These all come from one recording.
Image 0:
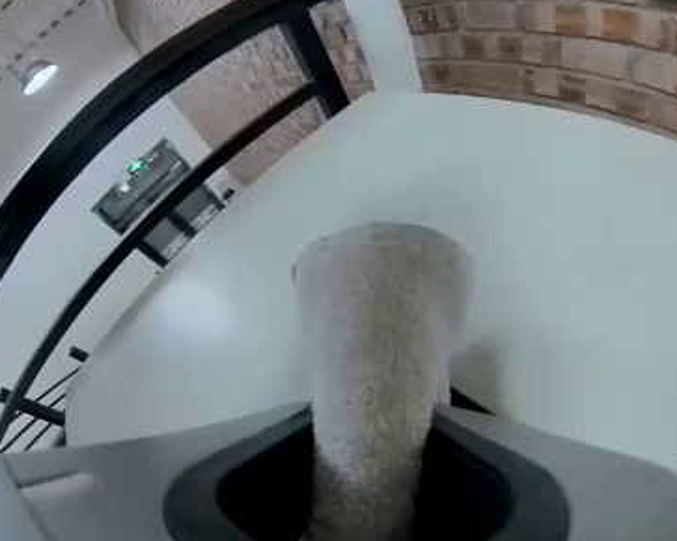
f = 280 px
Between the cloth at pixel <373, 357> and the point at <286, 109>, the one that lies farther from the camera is the point at <286, 109>.
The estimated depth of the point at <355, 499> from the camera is 72 mm.
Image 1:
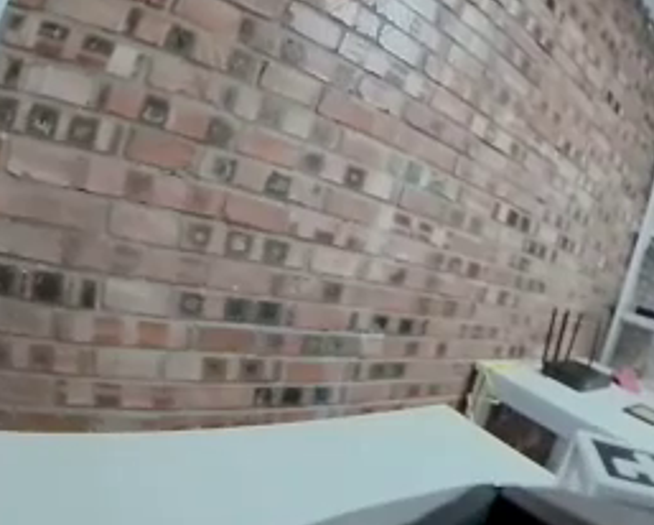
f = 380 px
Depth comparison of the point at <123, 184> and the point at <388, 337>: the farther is the point at <388, 337>.
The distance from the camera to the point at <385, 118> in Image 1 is 818 mm.
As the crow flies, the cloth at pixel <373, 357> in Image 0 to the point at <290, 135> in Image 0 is 1699 mm.
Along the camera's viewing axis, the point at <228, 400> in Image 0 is 177 mm out.
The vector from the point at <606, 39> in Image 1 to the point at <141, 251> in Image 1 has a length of 1585 mm.
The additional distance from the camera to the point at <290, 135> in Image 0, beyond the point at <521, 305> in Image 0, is 1418 mm.
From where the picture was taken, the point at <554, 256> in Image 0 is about 133 mm away.
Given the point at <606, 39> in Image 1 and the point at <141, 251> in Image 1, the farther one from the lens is the point at <606, 39> in Image 1.
